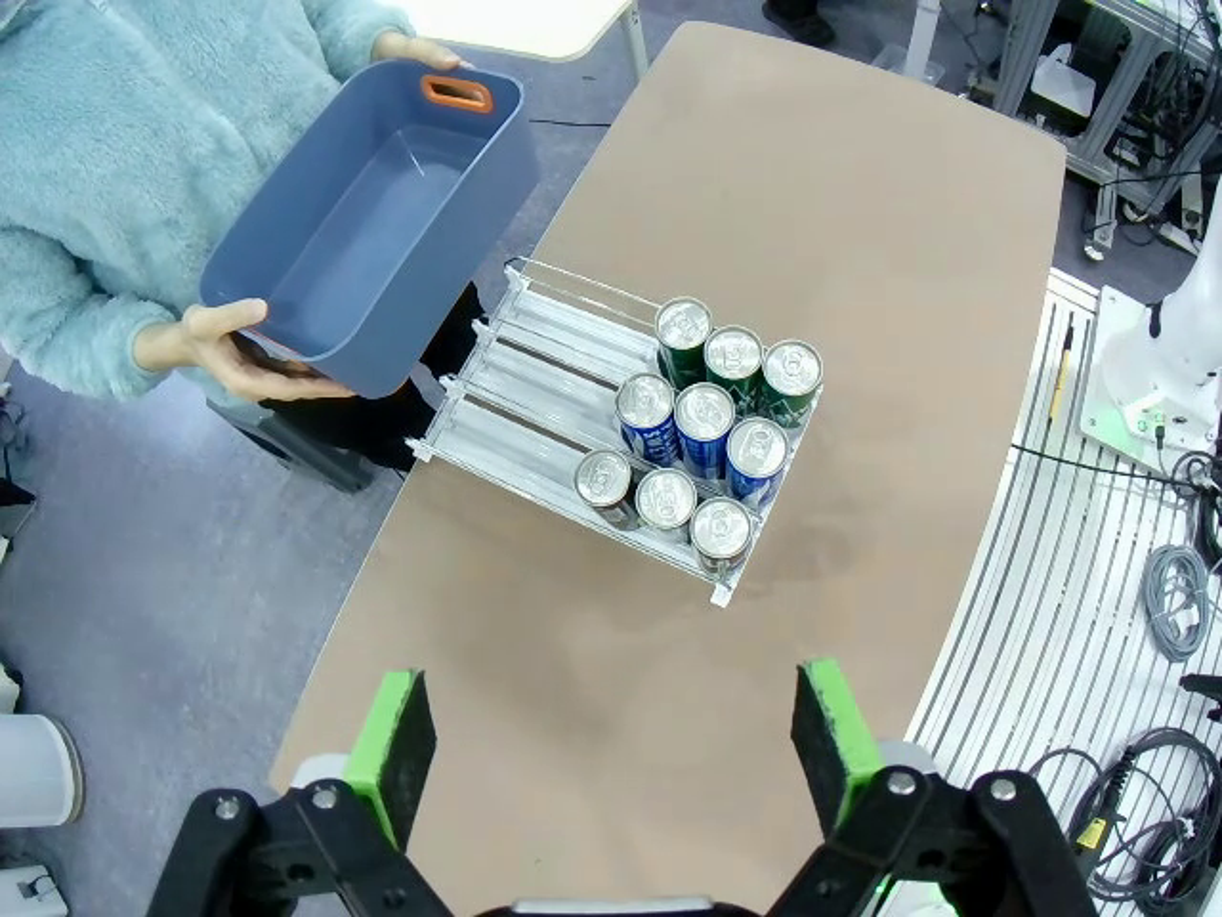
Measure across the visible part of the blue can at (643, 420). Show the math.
Real span ≈ 4.4 cm
Opposite edges: (622, 423), (673, 417)
Span in the image = √((673 − 622)² + (423 − 417)²) = 51 px
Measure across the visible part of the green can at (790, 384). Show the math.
Real span ≈ 5.2 cm
Opposite edges: (763, 382), (822, 387)
Span in the image = √((822 − 763)² + (387 − 382)²) = 59 px
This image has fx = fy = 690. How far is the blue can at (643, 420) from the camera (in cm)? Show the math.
Distance = focal length × real span / span in the image = 690 × 4.4 / 51 = 59.5 cm
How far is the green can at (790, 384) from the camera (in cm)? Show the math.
Distance = focal length × real span / span in the image = 690 × 5.2 / 59 = 60.8 cm
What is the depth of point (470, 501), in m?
0.734
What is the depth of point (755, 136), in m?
0.809
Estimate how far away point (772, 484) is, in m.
0.603
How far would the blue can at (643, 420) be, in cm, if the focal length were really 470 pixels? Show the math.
Distance = focal length × real span / span in the image = 470 × 4.4 / 51 = 40.5 cm
